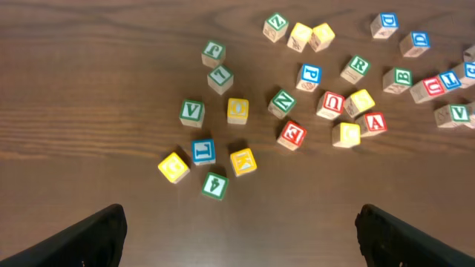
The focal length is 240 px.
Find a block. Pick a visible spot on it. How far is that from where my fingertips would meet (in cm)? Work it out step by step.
Where the fingertips would meet: at (236, 218), depth ≈ 9.5 cm
Block: at (414, 44), depth ≈ 41.1 cm
Forward = object depth − fingertip depth = 41.1 − 9.5 = 31.6 cm
Right of the fingertips ≈ 30.2 cm
Down from the fingertips ≈ -18.7 cm
Straight-line distance = √(forward² + right² + down²) = √(31.6² + 30.2² + (-18.7)²) = 47.5 cm
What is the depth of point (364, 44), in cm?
44.1
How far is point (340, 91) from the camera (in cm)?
41.0
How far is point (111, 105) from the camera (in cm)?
37.7
